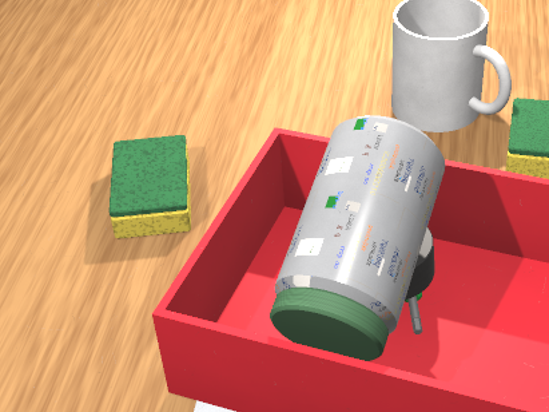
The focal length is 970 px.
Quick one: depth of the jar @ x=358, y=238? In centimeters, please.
About 57.0 centimeters
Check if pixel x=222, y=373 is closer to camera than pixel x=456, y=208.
Yes
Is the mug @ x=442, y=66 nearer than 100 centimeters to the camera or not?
Yes
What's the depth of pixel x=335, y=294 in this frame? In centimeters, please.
About 55.7 centimeters
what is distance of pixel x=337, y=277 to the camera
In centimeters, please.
About 55.8 centimeters
